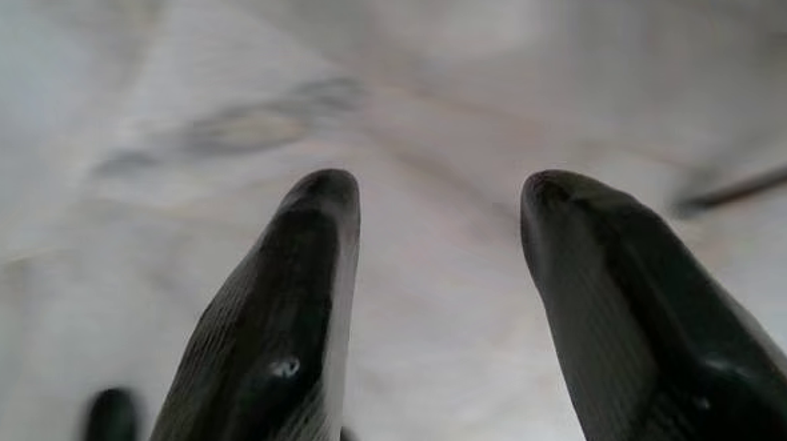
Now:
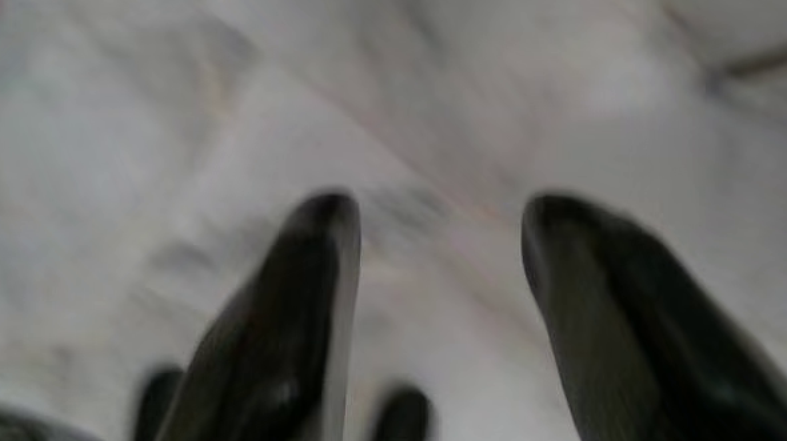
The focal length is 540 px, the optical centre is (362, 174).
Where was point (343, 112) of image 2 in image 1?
[261, 21]
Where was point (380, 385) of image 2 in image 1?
hidden
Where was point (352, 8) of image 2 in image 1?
out of view
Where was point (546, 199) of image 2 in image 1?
on the gripper
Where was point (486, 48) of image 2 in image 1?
out of view
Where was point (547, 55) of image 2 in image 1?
out of view
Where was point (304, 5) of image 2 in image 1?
out of view
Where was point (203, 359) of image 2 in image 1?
on the gripper
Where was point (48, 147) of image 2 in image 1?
out of view
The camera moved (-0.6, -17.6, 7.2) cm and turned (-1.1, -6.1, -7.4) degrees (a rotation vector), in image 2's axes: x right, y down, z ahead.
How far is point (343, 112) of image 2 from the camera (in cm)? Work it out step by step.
Same point in image 1: (261, 21)
Lens distortion: small
Without the rotation = (261, 21) rotated by (1.1, 6.1, 7.4) degrees = (340, 4)
Shift in y = 4 - 112 = -108 px
Pixels from centre = 4 - 174 = -170 px
Depth = (focal length * move down - pixels from centre * move ahead) / shift = (540 * (-17.6) - (-170) * 7.2) / (-108) = (-9504 - (-1224)) / (-108) = -8280 / (-108) = 76.7 cm
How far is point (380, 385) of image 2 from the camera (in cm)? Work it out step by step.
Same point in image 1: hidden, so can't triangulate
Estimated depth ≈ 62.3 cm
